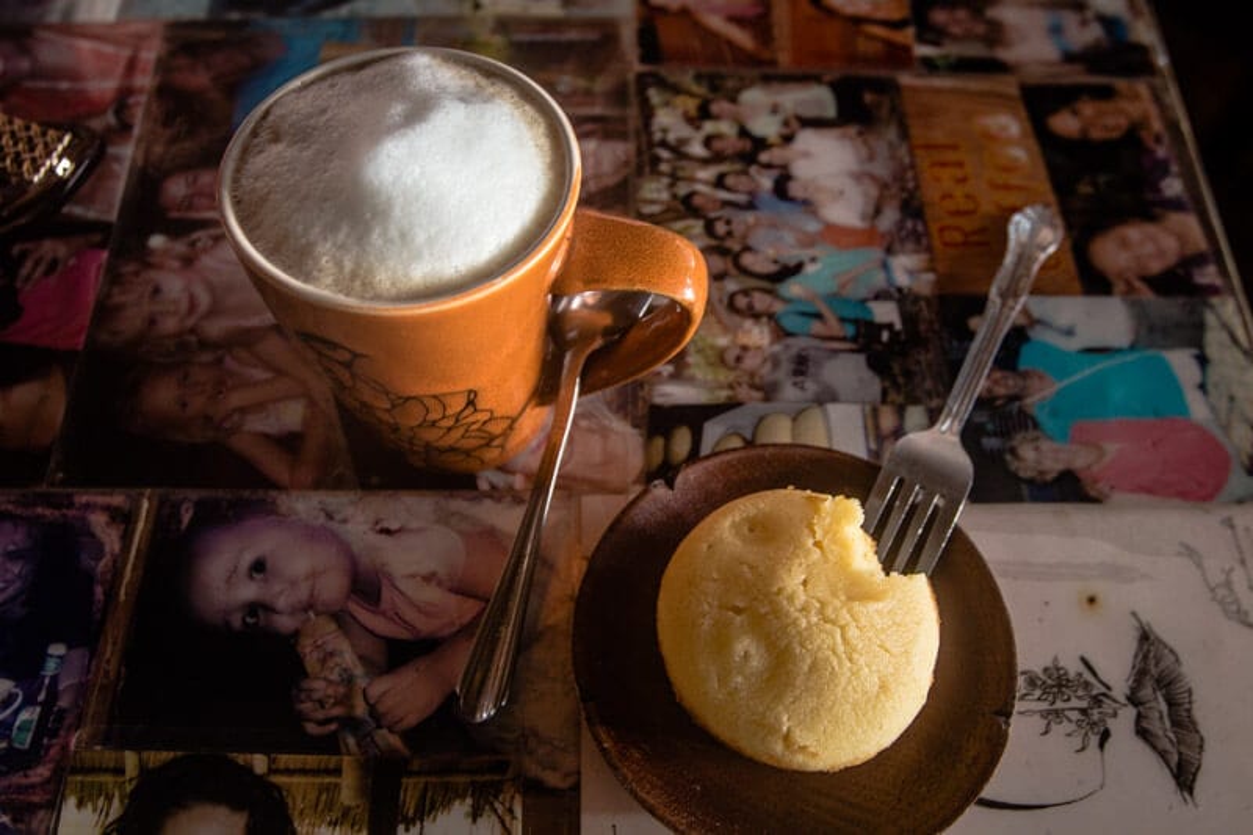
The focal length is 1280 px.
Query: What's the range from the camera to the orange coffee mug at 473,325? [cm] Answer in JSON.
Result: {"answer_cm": 32.3}
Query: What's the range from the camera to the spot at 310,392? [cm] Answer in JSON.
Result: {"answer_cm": 43.2}
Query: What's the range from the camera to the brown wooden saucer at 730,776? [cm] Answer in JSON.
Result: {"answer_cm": 33.7}
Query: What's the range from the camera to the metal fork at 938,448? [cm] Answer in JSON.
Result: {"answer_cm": 40.2}
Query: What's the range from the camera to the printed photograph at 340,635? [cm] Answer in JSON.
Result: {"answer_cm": 38.7}
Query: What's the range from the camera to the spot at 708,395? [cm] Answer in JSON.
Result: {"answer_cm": 43.4}
